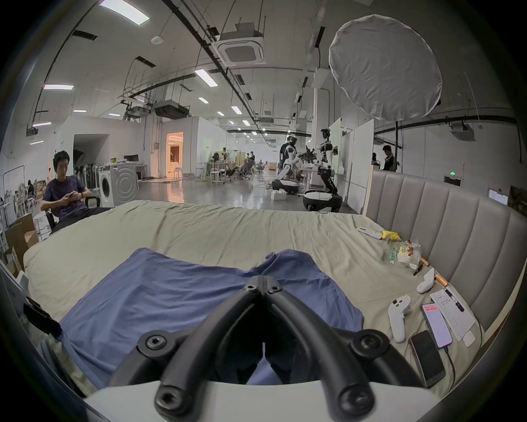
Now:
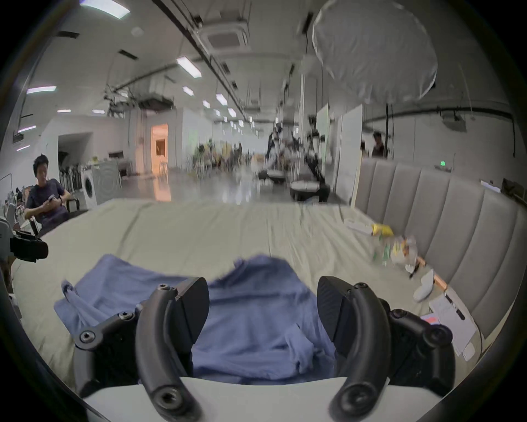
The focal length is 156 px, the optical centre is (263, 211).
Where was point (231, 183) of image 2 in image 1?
[244, 191]
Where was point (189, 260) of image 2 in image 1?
[225, 255]
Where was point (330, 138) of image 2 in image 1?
[342, 150]
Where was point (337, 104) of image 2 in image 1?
[348, 116]
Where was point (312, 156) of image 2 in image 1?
[325, 167]
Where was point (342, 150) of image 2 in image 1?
[354, 161]
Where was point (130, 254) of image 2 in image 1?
[166, 248]
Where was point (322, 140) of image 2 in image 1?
[335, 152]
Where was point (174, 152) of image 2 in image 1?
[188, 158]
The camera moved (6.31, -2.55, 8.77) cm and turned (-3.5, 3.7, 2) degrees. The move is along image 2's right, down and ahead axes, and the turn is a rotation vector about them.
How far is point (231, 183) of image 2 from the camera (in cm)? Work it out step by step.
Match in image 1: (244, 191)
Lens distortion: small
Corrected for the turn = (244, 191) rotated by (3.5, -3.7, -2) degrees = (233, 182)
Parallax in x = 233 − 231 = 2 px, too small to triangulate
Depth by eye ≈ 418.2 cm
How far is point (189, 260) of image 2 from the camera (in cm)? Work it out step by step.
Match in image 1: (225, 255)
Lens distortion: too large to triangulate
Depth by eye ≈ 41.8 cm
